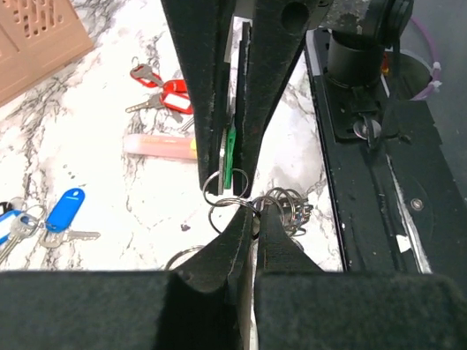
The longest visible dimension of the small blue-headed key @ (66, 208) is 5 cm.
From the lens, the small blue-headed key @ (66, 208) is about 33 cm away.
